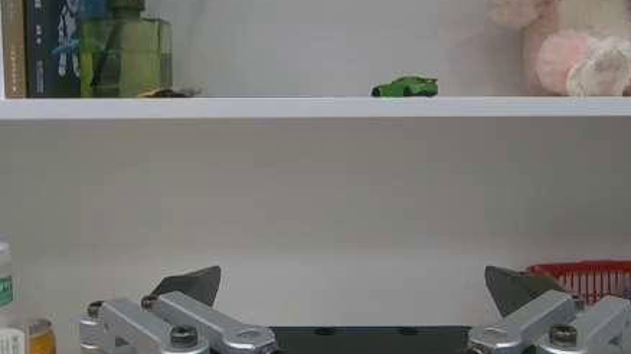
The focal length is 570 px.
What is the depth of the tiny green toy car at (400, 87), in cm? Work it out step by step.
True size ≈ 7.6 cm
Opposite edges: (373, 87), (437, 87)
Size in the image = 437 − 373 = 64 px
Distance = focal length × true size ÷ size in the image = 570 × 7.6 ÷ 64 = 67.7 cm
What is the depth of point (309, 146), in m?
0.77
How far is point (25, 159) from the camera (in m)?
0.74
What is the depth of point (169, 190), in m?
0.76
